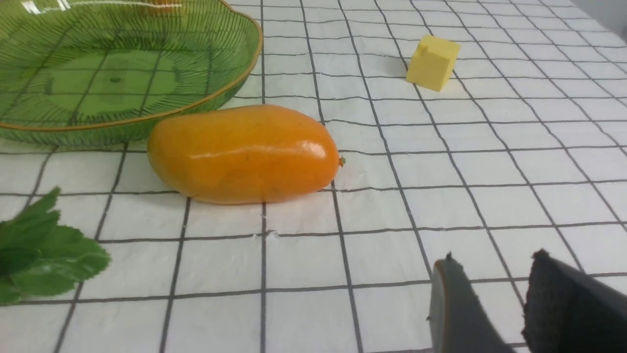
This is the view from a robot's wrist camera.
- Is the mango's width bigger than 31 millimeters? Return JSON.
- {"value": true}
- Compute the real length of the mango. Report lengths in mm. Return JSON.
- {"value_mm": 114}
